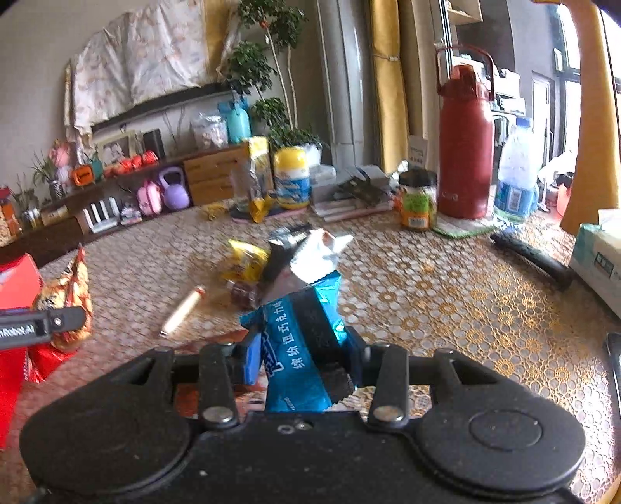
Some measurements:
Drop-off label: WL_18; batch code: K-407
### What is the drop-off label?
WL_18

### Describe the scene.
A robot gripper works over a table with a patterned cover, in a room with a plant and yellow curtains. The table is cluttered with wrapped snacks, a can, bottles and a large red flask. A wooden sideboard behind it holds kettlebells and other household items.

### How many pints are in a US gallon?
8 pints

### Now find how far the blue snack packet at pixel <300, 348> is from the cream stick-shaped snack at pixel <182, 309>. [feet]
0.8 feet

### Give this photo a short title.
Gripper at a Cluttered Table

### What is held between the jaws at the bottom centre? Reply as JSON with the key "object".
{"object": "blue snack packet"}

